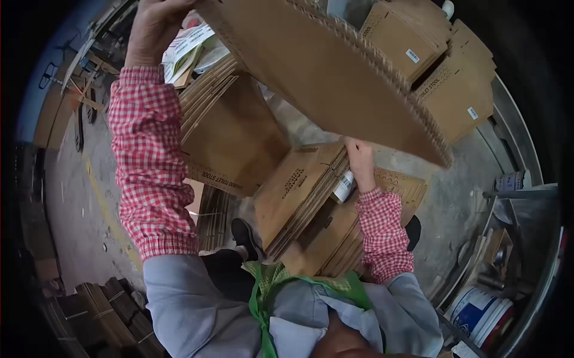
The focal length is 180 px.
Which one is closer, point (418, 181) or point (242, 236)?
point (418, 181)

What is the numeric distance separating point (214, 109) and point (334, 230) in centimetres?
44.7

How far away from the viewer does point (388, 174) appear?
0.533 m

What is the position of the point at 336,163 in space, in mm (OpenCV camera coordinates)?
(99, -46, 399)

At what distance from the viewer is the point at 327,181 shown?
39.7cm

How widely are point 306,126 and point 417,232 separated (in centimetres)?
69.7

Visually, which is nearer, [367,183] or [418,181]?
[367,183]

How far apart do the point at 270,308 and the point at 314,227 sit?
1.081 ft

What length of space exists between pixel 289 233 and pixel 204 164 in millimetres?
333

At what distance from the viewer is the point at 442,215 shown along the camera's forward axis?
809 millimetres

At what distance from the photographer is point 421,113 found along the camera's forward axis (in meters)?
0.094

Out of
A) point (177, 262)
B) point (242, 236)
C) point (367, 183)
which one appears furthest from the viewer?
point (242, 236)

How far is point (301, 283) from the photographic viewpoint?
0.282m

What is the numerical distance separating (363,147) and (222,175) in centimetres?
47.0

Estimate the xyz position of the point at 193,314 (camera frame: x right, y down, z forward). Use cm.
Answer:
(-10.1, 13.3, 13.1)

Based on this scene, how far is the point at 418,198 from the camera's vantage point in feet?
1.387

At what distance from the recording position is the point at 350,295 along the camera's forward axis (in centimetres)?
23.8

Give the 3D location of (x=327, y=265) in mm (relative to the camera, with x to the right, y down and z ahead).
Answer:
(89, 210, 434)

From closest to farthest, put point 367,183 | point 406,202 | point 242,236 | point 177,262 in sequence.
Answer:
point 177,262 < point 367,183 < point 406,202 < point 242,236

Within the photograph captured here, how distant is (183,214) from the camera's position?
0.205 metres

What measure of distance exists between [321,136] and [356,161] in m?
0.517

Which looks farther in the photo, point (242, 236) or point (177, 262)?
point (242, 236)

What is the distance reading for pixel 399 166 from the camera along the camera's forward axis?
844 millimetres
